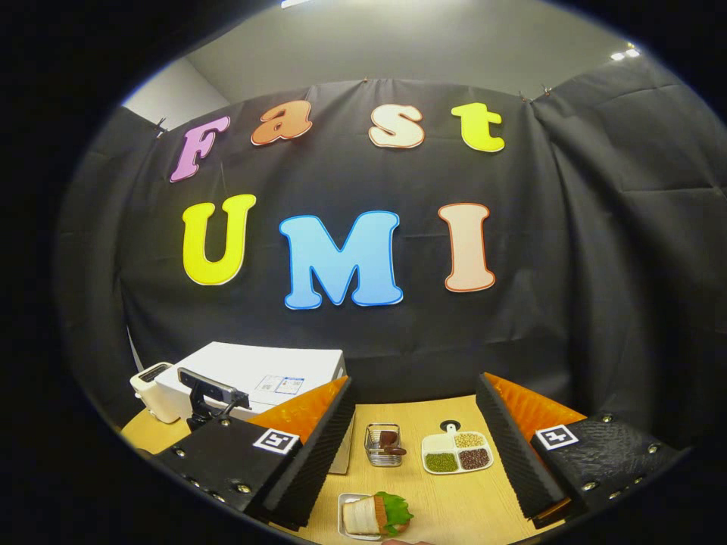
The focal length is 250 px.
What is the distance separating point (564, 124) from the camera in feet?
1.539

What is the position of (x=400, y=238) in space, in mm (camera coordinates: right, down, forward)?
(105, -111, 690)

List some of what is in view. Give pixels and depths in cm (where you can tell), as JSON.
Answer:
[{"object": "metal wire holder", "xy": [383, 443]}, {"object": "small white appliance", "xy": [151, 390]}, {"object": "microwave", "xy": [253, 383], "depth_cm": 41.2}, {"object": "sandwich", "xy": [374, 515]}]

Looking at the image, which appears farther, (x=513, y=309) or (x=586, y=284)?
(x=513, y=309)

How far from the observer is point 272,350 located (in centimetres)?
59.6

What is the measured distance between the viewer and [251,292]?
0.699 m

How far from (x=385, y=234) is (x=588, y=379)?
0.824m

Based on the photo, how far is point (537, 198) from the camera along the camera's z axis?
0.618 meters

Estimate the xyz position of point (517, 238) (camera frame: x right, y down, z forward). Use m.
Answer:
(0.486, -0.128, 0.654)

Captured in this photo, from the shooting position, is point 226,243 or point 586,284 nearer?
point 586,284

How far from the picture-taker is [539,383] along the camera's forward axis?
56.1cm

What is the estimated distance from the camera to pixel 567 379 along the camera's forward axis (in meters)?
0.500

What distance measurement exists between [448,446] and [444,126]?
108.2cm

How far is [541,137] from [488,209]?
0.449 meters

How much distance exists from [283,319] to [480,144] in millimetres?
929

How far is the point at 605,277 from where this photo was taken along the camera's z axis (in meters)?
0.410

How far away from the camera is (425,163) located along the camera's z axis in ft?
2.229
